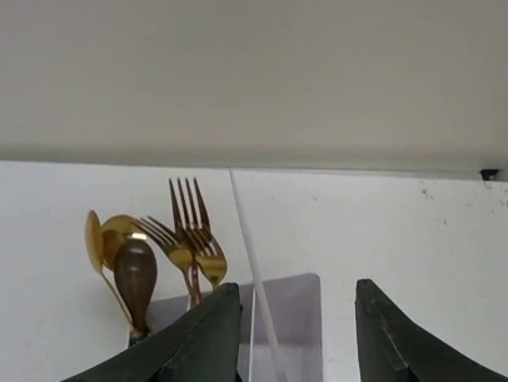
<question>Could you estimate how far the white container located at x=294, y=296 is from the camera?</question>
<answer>0.379 metres</answer>
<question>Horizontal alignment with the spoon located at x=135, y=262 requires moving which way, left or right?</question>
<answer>left</answer>
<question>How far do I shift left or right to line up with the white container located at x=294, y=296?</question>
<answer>left 0.010 metres</answer>
